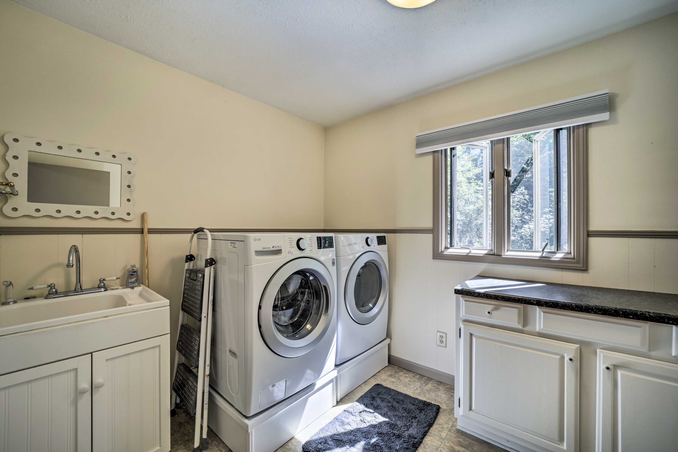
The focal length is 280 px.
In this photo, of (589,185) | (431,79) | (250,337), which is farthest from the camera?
(431,79)

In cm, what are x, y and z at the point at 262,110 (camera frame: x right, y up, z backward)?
(-71, 106, -255)

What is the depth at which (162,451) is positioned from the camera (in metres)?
1.44

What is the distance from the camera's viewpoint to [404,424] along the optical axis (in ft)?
5.78

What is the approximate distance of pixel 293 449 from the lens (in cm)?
157

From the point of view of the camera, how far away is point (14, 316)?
1365 mm

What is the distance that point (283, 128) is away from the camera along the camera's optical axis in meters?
2.74

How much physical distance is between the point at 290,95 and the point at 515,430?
109 inches

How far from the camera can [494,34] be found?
167 cm

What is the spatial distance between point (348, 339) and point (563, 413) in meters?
1.24

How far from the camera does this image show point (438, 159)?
231 cm

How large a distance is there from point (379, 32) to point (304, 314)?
70.7 inches

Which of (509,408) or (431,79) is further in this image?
(431,79)

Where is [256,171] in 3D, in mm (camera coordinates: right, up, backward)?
(-744, 499, -2523)

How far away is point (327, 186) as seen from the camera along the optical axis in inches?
125

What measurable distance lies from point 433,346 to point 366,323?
0.62 metres

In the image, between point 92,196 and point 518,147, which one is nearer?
point 92,196

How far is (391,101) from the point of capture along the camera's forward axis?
2541 millimetres

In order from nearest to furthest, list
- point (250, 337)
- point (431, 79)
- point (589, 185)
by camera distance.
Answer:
point (250, 337) → point (589, 185) → point (431, 79)

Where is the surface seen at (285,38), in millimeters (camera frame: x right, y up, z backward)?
(-329, 1149, -1707)

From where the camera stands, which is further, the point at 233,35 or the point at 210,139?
the point at 210,139

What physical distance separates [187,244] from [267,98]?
1.42 metres

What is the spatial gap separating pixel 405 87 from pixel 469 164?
819 mm
